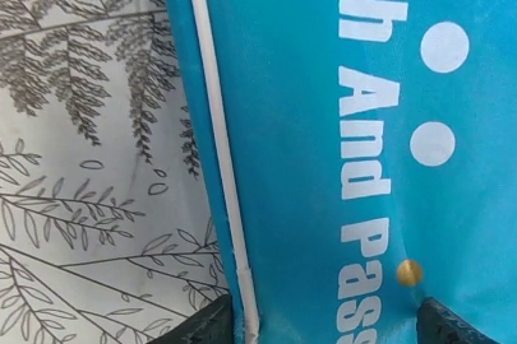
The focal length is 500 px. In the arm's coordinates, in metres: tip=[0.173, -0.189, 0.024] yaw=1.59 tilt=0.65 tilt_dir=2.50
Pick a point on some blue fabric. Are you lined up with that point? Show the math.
Blue fabric: at (332, 317)
Going straight down, the gripper lands at: (327, 308)
Gap right in the picture ≈ -0.002 m
Gap up in the picture ≈ 0.001 m
Picture right, in the arm's axes = (cos(yaw), sin(yaw)) = (cos(1.59), sin(1.59)) = (-0.019, 1.000)
Picture up, in the arm's axes = (-sin(yaw), cos(yaw)) = (-1.000, -0.019)
Move = gap right × picture right + gap up × picture up = -0.002 × (-0.019, 1.000) + 0.001 × (-1.000, -0.019) = (-0.001, -0.002) m
New position = tip + move = (0.173, -0.189) + (-0.001, -0.002) = (0.172, -0.191) m
Distance to move = √((-0.001)² + (-0.002)²) = 0.002 m
Lined up (within 0.02 m)? 0.002 < 0.02, so yes
